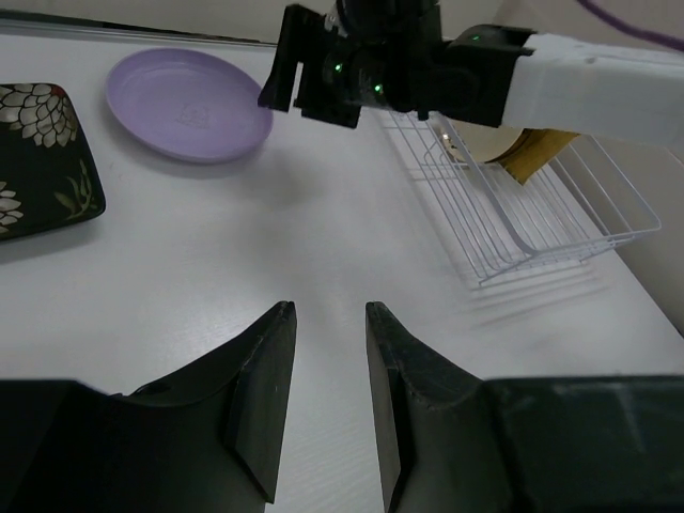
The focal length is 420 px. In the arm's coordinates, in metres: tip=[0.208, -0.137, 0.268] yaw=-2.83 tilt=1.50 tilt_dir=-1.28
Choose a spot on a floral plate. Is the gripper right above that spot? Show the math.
Floral plate: pixel (50, 187)
Going straight down, the gripper lands at: (231, 448)
Offset right in the picture ≈ -0.211 m
Offset up in the picture ≈ 0.219 m
Picture right, in the arm's axes = (cos(yaw), sin(yaw)) = (cos(-2.83), sin(-2.83)) = (-0.952, -0.307)
Picture up, in the arm's axes = (-sin(yaw), cos(yaw)) = (0.307, -0.952)
Move = offset right × picture right + offset up × picture up = -0.211 × (-0.952, -0.307) + 0.219 × (0.307, -0.952) = (0.268, -0.144) m
Target = tip + move = (0.208, -0.137) + (0.268, -0.144) = (0.476, -0.281) m
Length of the move = √(0.268² + (-0.144)²) = 0.304 m
Lined up (within 0.02 m)? 0.304 ≥ 0.02, so no
